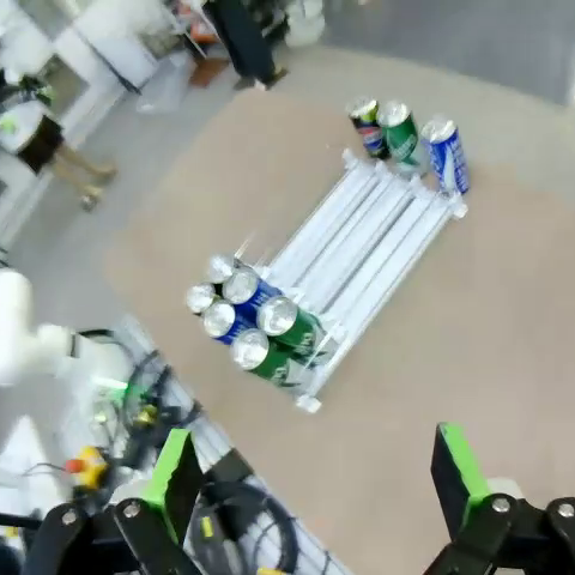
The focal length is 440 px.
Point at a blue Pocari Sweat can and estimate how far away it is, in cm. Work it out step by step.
Pixel: (246, 290)
Edge pixels: (237, 308), (261, 279)
Size in pixels = √((261 − 237)² + (308 − 279)²) = 38 px
Physical size ≈ 4.8 cm
Depth = focal length × physical size ÷ size in pixels = 440 × 4.8 ÷ 38 = 55.6 cm
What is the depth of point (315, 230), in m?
0.727
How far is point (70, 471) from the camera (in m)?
0.835
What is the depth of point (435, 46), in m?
2.147
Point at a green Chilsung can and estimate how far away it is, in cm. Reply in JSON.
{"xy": [394, 116], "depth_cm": 58.6}
